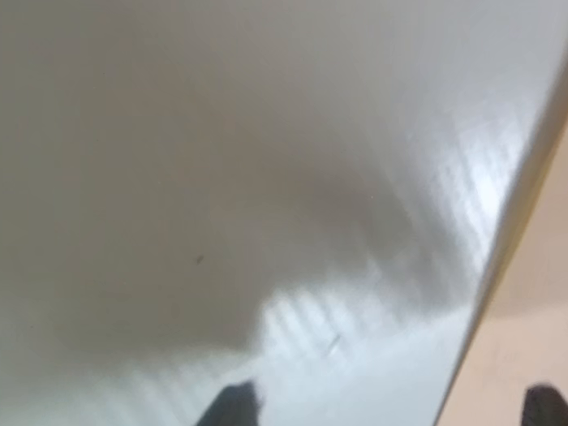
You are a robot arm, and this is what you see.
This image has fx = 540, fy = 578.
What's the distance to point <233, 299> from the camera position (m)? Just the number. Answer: 0.113
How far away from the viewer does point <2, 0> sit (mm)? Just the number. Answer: 89
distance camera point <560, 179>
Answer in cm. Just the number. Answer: 10.1
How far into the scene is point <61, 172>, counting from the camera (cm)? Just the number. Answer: 10.1
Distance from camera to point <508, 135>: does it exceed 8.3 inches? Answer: nope
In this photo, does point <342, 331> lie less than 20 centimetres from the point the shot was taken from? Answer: yep
